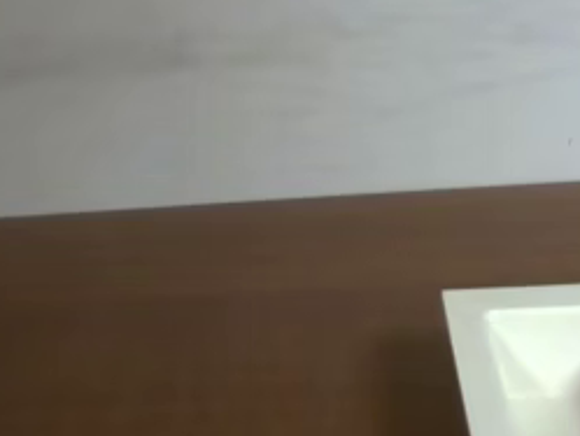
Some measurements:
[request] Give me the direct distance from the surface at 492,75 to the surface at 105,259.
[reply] Approximately 319 mm
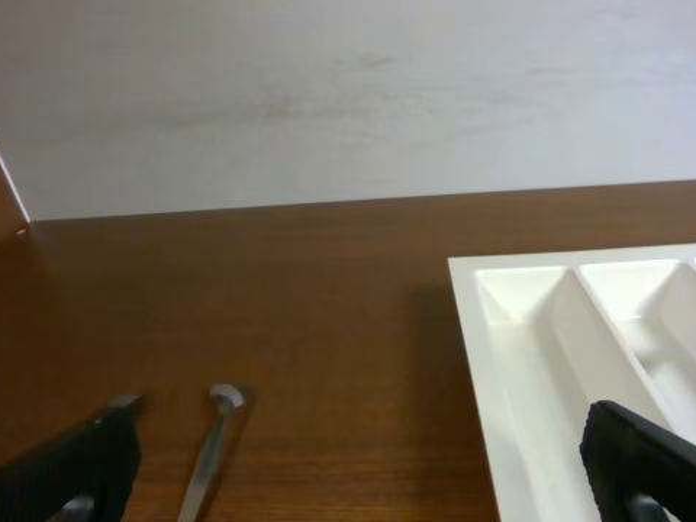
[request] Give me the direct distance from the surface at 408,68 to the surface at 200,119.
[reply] Approximately 259 mm
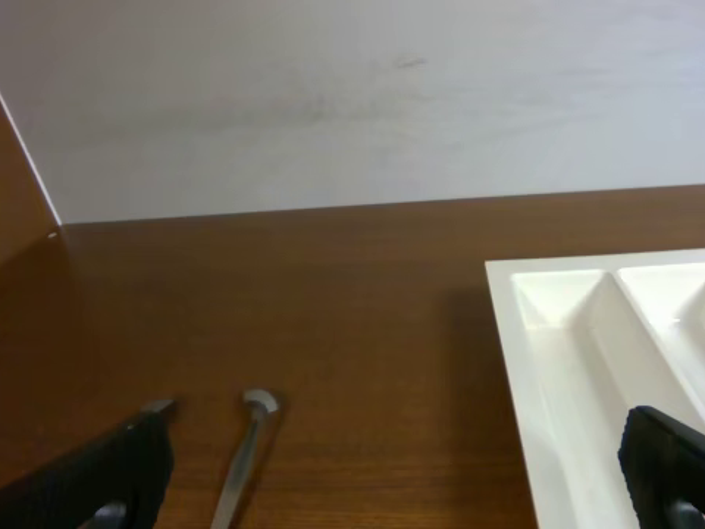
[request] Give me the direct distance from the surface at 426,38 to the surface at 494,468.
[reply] Approximately 445 mm
